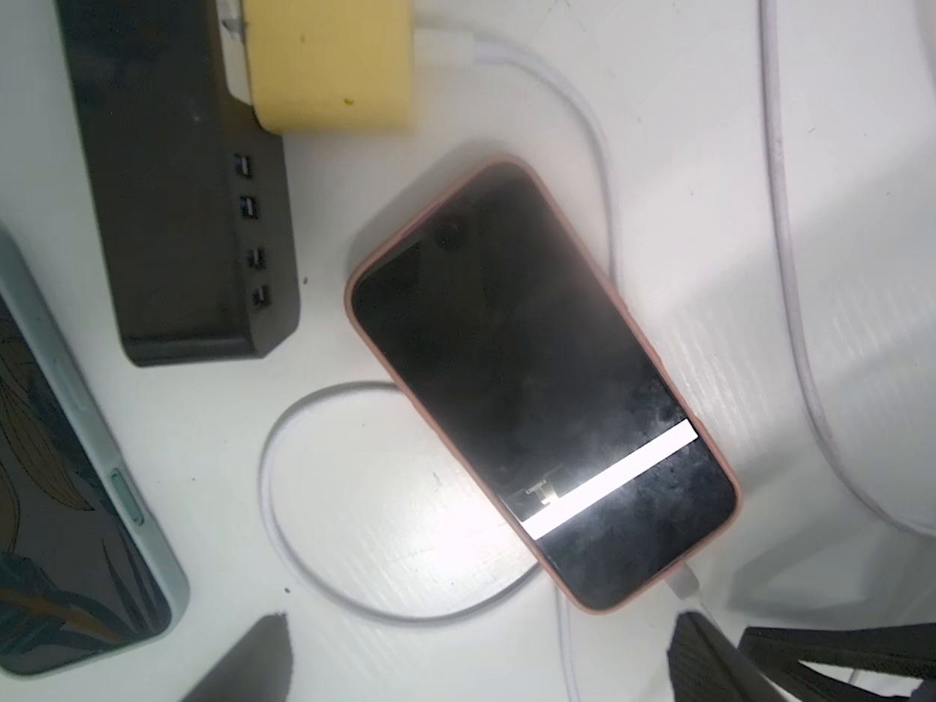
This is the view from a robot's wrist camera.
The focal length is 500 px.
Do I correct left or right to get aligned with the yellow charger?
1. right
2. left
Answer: 2
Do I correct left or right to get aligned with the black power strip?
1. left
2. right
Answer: 1
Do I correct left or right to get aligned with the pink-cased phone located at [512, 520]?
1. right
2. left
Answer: 1
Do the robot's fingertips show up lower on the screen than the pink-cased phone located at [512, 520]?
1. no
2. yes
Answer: 2
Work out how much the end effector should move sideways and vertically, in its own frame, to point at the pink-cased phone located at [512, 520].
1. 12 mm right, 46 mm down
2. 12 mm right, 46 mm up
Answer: 1
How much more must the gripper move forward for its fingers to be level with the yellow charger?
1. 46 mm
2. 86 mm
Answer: 2
